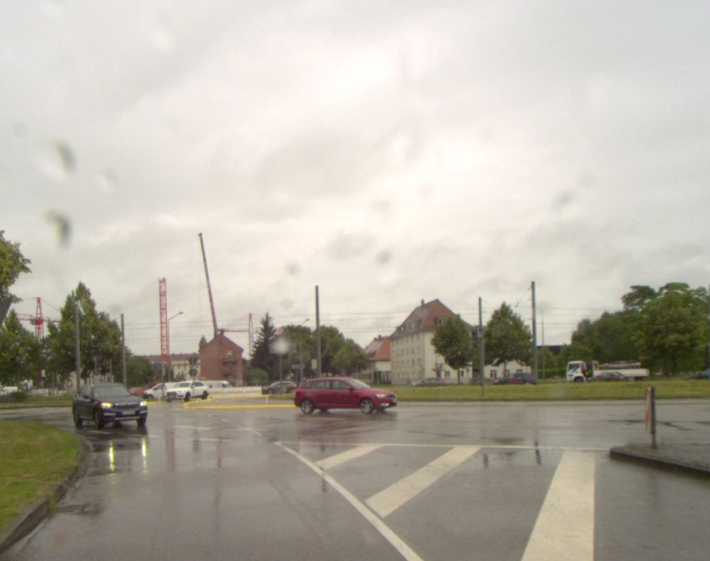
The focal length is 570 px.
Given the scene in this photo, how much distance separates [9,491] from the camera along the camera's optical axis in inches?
305

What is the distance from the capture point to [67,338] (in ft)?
218

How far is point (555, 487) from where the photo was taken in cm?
792

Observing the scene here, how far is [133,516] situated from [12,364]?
2934 inches

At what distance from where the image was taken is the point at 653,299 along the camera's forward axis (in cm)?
8528

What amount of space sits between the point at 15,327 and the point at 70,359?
1010 cm

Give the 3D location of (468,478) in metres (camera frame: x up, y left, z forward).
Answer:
(-3.15, -1.76, 9.05)

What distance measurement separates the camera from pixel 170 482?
8.92 m

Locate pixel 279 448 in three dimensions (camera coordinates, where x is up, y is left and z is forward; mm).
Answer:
(-4012, 1855, 13135)

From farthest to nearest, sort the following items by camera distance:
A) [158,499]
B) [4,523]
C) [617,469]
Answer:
[617,469] → [158,499] → [4,523]

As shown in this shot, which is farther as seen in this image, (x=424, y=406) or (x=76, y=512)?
(x=424, y=406)

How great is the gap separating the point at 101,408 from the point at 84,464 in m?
8.60

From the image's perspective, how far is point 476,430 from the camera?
52.5 feet

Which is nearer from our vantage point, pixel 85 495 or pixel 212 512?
pixel 212 512

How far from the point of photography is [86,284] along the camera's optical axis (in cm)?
6981

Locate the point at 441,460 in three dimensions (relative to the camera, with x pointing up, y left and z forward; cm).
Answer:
(-348, -161, 1094)

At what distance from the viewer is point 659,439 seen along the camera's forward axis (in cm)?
1014

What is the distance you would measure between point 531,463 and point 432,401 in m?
16.9

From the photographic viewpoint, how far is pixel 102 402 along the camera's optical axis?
19287mm

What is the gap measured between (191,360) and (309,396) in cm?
1648

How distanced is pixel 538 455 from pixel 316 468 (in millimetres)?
4401

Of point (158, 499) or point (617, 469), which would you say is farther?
point (617, 469)

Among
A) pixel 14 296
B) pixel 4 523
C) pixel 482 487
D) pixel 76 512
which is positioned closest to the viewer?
pixel 4 523
